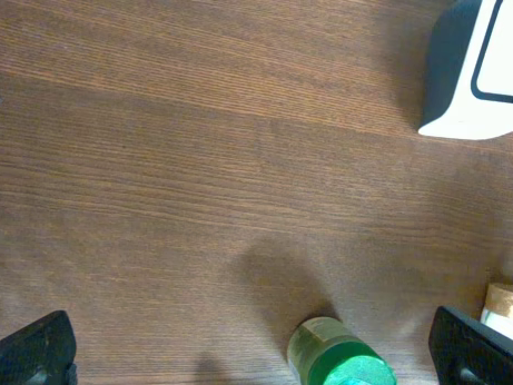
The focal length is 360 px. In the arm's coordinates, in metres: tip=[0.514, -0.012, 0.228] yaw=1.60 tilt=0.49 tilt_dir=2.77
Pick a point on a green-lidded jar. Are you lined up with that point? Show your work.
Green-lidded jar: pixel (341, 372)
Where the gripper would land: (200, 234)
Error right in the picture ≈ 0.101 m
Error up in the picture ≈ -0.096 m
Picture right, in the arm's axes = (cos(yaw), sin(yaw)) = (cos(1.60), sin(1.60)) = (-0.029, 1.000)
Picture up, in the arm's axes = (-sin(yaw), cos(yaw)) = (-1.000, -0.029)
Move = error right × picture right + error up × picture up = 0.101 × (-0.029, 1.000) + (-0.096) × (-1.000, -0.029) = (0.093, 0.104) m
Target = tip + move = (0.514, -0.012) + (0.093, 0.104) = (0.607, 0.092) m
Length of the move = √(0.093² + 0.104²) = 0.140 m
Lined up (within 0.02 m)? 0.140 ≥ 0.02, so no
